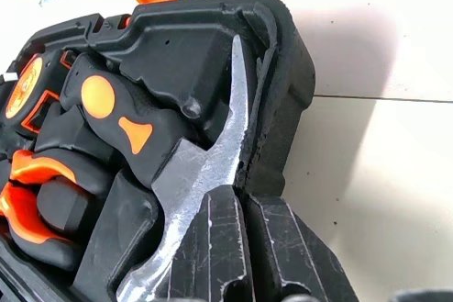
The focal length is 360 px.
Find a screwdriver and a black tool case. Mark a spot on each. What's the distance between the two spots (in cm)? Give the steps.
Screwdriver: pixel (125, 116), depth ≈ 15.9 cm
Black tool case: pixel (171, 47), depth ≈ 16.0 cm
Offset across the image ≈ 3.7 cm
Depth offset = 16.0 - 15.9 = 0.1 cm
Straight-line distance = √(offset across the image² + depth offset²) = √(3.7² + 0.1²) = 3.7 cm
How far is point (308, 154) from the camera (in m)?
0.14
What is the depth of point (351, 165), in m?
0.13
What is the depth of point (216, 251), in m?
0.07
